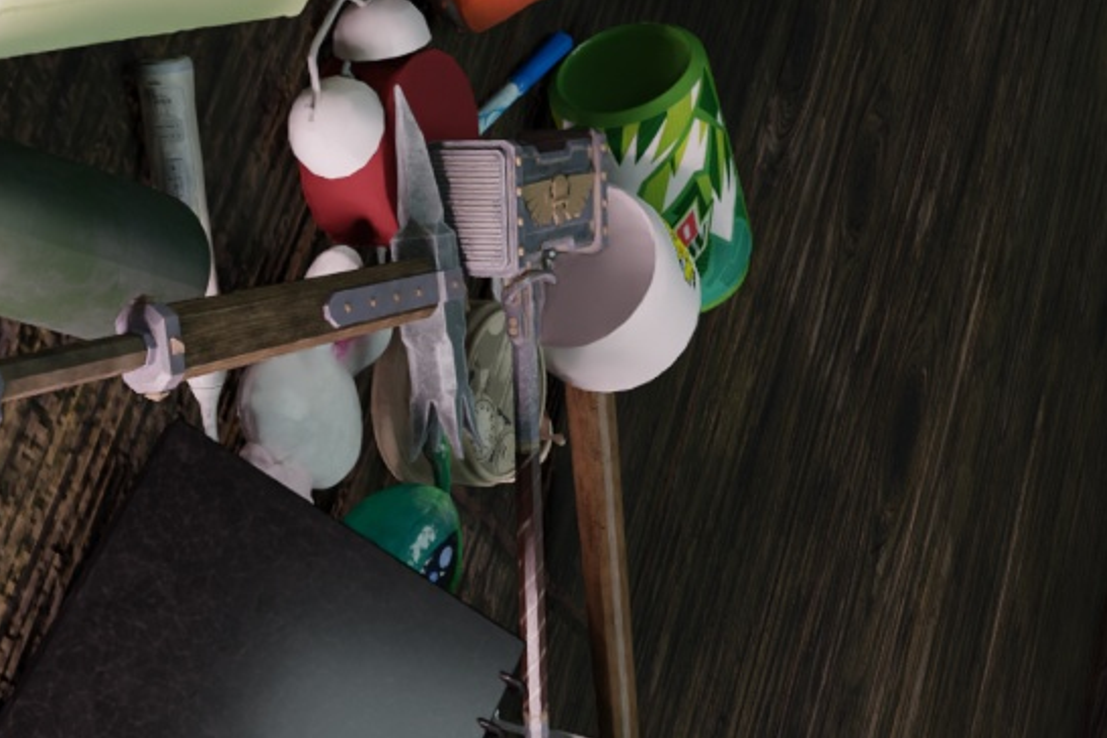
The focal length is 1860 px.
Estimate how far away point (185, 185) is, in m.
0.682
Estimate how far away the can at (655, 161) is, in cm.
98.4
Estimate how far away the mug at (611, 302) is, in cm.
92.7
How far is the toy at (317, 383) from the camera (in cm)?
75.3
